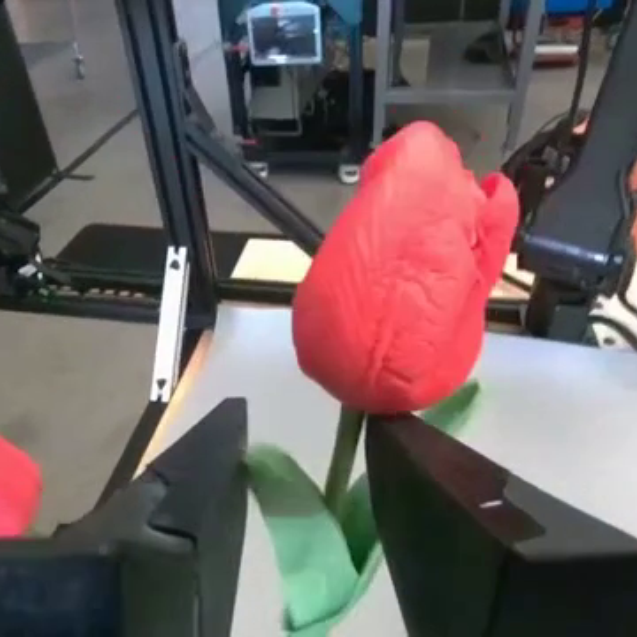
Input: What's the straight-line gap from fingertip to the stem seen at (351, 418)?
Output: approx. 7 mm
